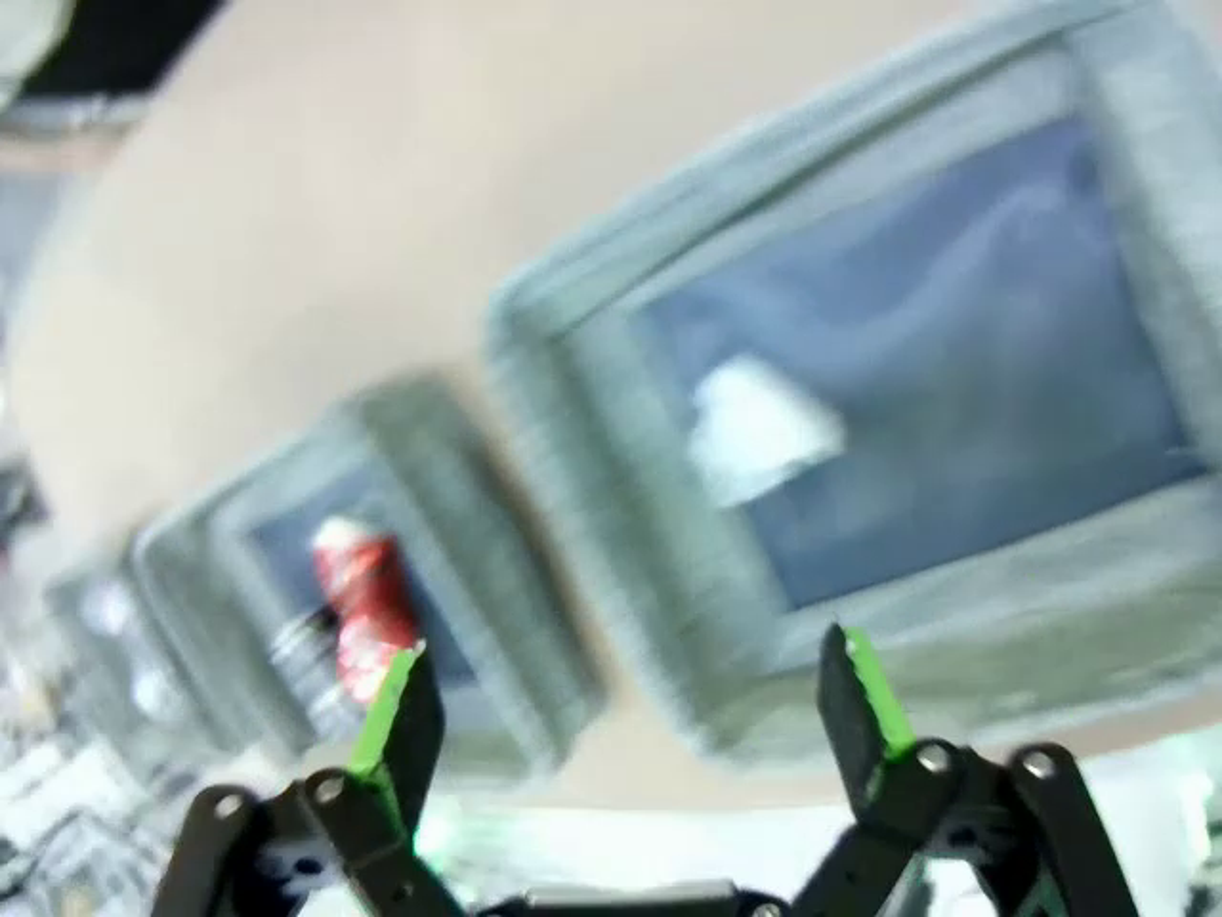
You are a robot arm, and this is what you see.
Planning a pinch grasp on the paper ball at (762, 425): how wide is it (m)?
0.06

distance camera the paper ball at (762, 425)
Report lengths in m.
0.29

